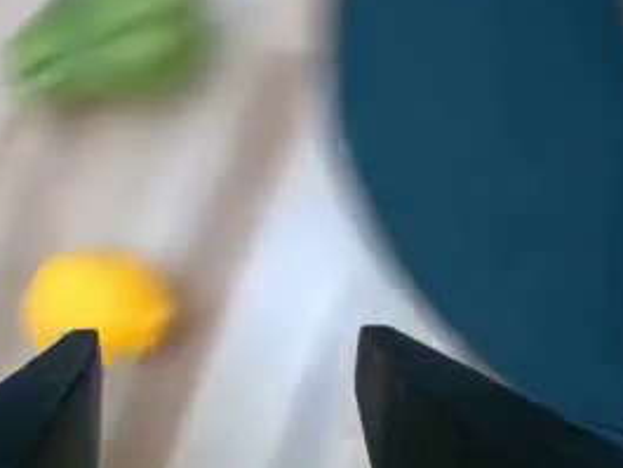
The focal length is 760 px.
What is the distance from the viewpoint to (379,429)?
10.1cm

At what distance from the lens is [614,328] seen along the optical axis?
0.317 metres

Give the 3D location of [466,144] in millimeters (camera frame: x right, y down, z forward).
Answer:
(62, -37, 338)

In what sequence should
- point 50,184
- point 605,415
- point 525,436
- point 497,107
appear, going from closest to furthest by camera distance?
1. point 525,436
2. point 605,415
3. point 497,107
4. point 50,184

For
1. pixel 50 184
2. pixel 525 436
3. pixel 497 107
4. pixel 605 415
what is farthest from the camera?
pixel 50 184

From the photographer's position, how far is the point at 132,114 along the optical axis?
0.371 m

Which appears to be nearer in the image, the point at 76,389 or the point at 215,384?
the point at 76,389

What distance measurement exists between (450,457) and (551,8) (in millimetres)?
293

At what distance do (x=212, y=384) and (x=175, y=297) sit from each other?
44mm

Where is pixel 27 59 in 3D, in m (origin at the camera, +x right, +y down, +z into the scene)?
(-0.134, -0.083, 0.341)

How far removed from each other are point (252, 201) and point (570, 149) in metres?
0.132

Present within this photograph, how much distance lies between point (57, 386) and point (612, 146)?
0.290 m

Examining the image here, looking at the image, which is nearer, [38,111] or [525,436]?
[525,436]

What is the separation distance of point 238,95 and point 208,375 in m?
0.132

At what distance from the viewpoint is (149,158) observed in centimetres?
36.6

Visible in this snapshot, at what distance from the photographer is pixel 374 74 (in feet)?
1.146

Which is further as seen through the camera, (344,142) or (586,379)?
(344,142)

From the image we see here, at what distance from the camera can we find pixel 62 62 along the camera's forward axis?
331 mm

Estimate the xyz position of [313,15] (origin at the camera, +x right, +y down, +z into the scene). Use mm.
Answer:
(0, -101, 360)

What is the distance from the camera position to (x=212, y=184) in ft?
1.173

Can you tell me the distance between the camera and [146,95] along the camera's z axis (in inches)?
14.59

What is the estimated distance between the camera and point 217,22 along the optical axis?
36.9cm

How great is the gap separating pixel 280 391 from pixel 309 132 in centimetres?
11.6
